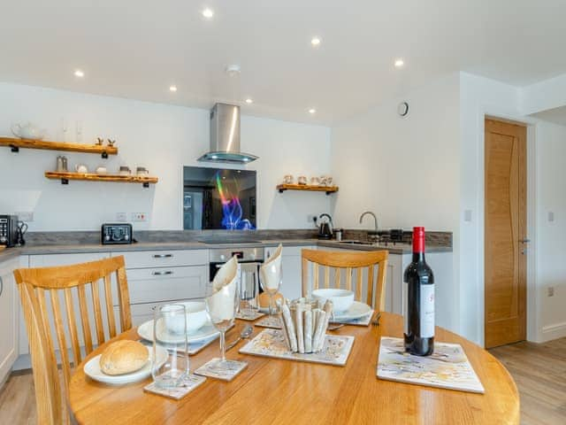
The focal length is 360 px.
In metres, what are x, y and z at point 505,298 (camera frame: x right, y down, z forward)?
(2.06, 0.80, 3.30)

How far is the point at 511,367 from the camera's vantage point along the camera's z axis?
277 centimetres

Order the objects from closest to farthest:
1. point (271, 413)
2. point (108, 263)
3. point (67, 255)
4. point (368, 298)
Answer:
1. point (271, 413)
2. point (108, 263)
3. point (368, 298)
4. point (67, 255)

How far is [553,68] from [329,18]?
208cm

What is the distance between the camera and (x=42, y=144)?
303 centimetres

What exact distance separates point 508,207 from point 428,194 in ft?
2.71

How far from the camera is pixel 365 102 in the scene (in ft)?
12.1

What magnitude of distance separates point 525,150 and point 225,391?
382 centimetres

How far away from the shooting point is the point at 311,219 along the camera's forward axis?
4520mm

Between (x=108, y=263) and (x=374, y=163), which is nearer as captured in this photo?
(x=108, y=263)

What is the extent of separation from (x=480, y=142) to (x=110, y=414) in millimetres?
3252

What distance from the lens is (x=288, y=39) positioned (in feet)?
7.88

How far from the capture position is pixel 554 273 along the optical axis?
3.59 m

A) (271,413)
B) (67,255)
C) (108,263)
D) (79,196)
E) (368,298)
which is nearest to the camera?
(271,413)

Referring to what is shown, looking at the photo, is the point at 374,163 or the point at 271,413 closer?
the point at 271,413

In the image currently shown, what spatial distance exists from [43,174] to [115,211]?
68 cm

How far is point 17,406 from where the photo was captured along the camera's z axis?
2.15 metres

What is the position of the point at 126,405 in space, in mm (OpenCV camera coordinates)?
(-299, 369, 681)

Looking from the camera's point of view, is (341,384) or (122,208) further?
(122,208)

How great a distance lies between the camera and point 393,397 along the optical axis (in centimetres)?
70

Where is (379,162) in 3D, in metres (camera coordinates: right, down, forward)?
(1.03, -0.53, 3.80)

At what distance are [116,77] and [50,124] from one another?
83 centimetres

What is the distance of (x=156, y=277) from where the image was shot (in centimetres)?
307
